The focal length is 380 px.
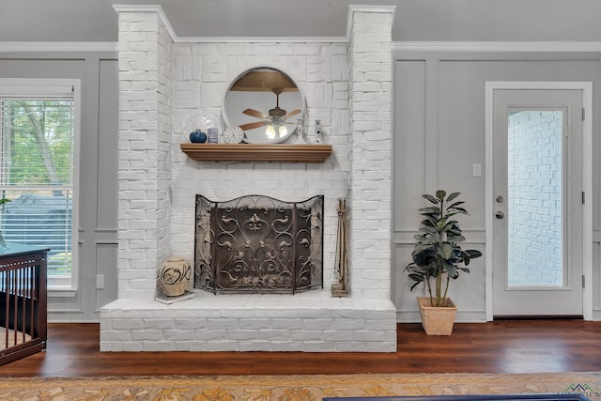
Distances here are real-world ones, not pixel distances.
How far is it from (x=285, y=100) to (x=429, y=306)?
1980 millimetres

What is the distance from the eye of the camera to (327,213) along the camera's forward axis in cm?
306

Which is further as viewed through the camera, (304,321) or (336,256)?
(336,256)

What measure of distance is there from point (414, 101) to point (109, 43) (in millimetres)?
2571

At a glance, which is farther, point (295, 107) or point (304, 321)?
point (295, 107)

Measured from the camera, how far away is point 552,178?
10.5 feet

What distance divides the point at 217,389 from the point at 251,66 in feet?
7.67

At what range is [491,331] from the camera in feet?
9.68

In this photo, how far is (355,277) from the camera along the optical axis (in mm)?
2732

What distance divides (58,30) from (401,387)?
11.4ft

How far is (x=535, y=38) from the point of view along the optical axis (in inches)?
121

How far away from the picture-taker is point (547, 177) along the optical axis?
10.5 feet

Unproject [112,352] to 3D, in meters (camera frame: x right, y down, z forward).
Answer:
(-1.25, 1.01, 2.52)

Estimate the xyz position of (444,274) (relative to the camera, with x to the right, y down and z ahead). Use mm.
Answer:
(1214, 625, 3193)

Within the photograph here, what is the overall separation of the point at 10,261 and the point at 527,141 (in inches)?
154

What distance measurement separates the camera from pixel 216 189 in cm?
306

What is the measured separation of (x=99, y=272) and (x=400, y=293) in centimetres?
250

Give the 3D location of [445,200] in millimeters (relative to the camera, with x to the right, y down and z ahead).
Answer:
(1215, 0, 3176)

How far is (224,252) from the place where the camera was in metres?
2.95

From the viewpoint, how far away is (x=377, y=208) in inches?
107

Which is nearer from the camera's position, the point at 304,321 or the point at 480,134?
the point at 304,321
